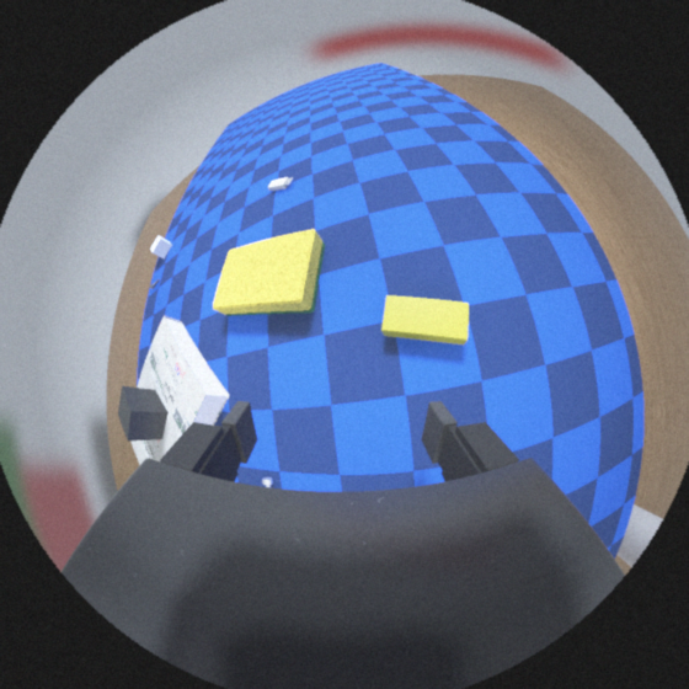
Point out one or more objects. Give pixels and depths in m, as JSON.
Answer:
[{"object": "plug", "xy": [281, 183], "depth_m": 0.247}, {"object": "cube", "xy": [160, 246], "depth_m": 0.331}, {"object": "block", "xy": [426, 319], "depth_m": 0.147}, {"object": "sponge", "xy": [272, 276], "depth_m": 0.186}, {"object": "book", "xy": [179, 386], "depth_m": 0.198}]

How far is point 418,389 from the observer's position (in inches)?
6.09

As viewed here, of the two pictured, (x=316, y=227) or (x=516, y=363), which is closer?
(x=516, y=363)

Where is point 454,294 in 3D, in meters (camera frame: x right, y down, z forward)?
(0.086, -0.039, 0.159)

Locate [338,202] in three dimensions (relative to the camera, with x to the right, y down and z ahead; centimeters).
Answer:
(-0.6, -15.7, 21.6)

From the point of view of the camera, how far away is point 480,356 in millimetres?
144

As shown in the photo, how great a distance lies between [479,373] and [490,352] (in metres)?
0.02

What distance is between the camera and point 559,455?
0.340 ft

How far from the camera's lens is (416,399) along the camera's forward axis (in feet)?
0.51

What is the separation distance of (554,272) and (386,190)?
18.6 centimetres

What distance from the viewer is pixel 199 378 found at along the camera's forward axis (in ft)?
0.65

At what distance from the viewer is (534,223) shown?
14.2 centimetres

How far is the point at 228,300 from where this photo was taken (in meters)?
0.20

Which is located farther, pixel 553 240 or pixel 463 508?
pixel 553 240

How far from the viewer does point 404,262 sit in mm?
178

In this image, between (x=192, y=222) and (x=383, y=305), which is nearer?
(x=383, y=305)

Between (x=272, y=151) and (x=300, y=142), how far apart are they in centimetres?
6.4

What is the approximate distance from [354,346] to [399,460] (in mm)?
94
